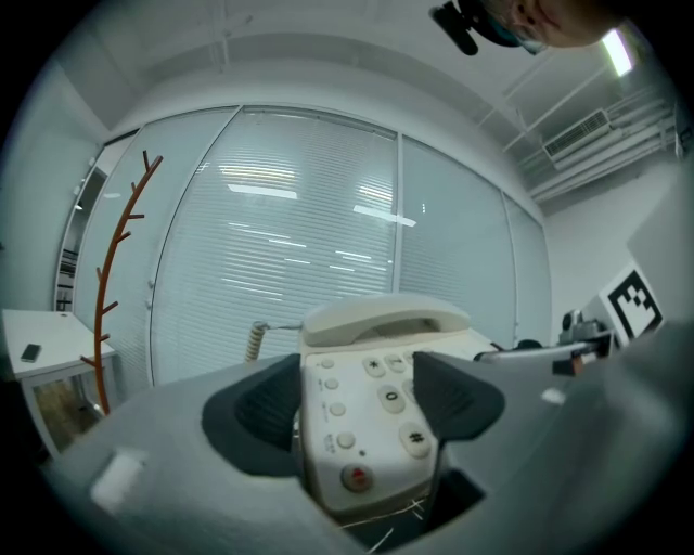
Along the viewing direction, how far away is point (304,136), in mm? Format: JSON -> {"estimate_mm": 593}
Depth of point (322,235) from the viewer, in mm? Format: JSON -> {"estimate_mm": 566}
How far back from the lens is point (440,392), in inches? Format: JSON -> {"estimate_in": 2.4}
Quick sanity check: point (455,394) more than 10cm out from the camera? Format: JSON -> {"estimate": false}
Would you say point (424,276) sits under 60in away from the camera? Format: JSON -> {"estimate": true}
